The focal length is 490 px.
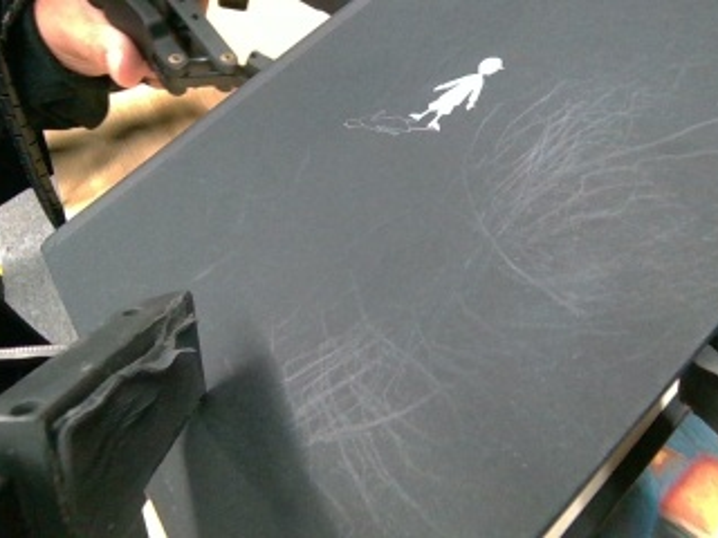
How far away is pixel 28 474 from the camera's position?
0.056 m

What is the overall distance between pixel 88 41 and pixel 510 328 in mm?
261

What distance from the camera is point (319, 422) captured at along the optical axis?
0.090 meters

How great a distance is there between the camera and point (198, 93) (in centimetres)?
36.3

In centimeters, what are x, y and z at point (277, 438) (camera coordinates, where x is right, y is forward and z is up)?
(-1.5, 9.1, -3.1)

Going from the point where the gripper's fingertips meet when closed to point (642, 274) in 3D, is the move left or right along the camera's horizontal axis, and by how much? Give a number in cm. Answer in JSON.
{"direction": "right", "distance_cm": 3.3}

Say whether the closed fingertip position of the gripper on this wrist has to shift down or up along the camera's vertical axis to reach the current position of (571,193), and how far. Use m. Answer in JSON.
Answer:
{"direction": "up", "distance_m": 0.024}

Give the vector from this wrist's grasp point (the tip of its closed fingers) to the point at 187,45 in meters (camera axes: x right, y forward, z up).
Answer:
(-0.099, 0.127, 0.115)

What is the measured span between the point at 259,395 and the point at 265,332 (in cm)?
1.4

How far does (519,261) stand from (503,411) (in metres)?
0.029

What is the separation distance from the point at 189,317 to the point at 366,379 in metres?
0.035

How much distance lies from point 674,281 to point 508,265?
29mm

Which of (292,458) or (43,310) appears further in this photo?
(43,310)

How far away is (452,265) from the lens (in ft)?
0.320

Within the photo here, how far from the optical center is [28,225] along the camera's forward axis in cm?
158.0

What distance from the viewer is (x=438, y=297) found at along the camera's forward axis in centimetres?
9.5

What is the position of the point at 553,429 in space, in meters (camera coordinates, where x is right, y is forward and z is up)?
(0.031, 0.075, -0.026)

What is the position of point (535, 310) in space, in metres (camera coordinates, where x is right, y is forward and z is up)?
(0.032, 0.087, -0.008)

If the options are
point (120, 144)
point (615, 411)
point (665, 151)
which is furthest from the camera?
point (120, 144)

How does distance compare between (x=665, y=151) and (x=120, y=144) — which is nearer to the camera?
(x=665, y=151)

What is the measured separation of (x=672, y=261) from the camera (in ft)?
0.270

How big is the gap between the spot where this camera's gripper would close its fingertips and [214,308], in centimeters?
5.1

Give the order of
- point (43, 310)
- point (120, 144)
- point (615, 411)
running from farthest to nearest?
1. point (43, 310)
2. point (120, 144)
3. point (615, 411)

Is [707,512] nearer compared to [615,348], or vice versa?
[615,348]

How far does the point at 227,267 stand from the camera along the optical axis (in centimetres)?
12.3

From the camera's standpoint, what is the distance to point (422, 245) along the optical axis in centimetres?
10.2
